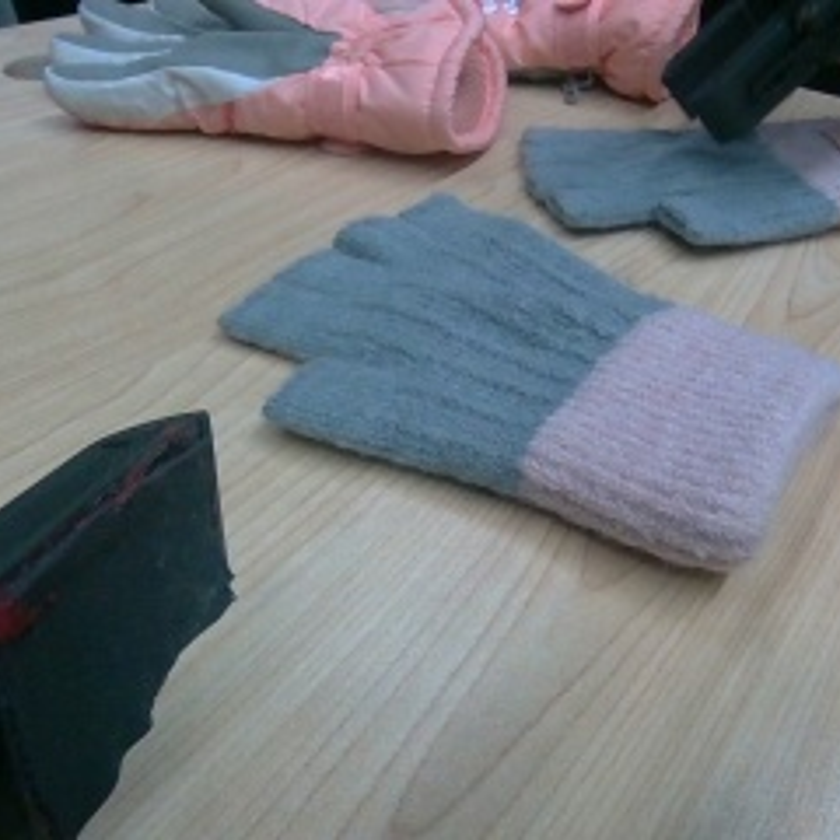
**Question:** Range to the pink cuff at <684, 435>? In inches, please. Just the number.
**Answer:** 6.5

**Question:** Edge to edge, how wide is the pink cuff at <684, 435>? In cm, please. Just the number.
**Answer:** 5.2

